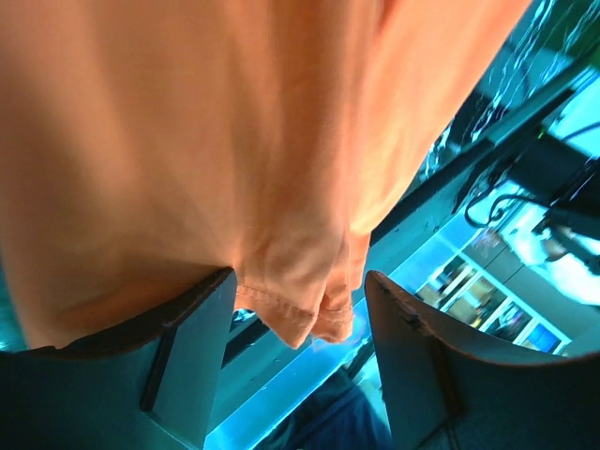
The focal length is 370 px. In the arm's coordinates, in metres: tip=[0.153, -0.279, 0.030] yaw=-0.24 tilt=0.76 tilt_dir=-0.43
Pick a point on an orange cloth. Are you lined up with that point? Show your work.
Orange cloth: pixel (186, 138)
Spot straight below the gripper: (296, 275)
Gap right in the picture ≈ -0.018 m
Gap up in the picture ≈ 0.070 m
Picture right, in the arm's axes = (cos(yaw), sin(yaw)) = (cos(-0.24), sin(-0.24)) = (0.971, -0.238)
Picture up, in the arm's axes = (-sin(yaw), cos(yaw)) = (0.238, 0.971)
Move = gap right × picture right + gap up × picture up = -0.018 × (0.971, -0.238) + 0.070 × (0.238, 0.971) = (-0.001, 0.072) m
Goal = tip + move = (0.153, -0.279) + (-0.001, 0.072) = (0.152, -0.207) m
Length of the move = √((-0.001)² + 0.072²) = 0.072 m
Lined up (within 0.02 m)? 0.072 ≥ 0.02, so no
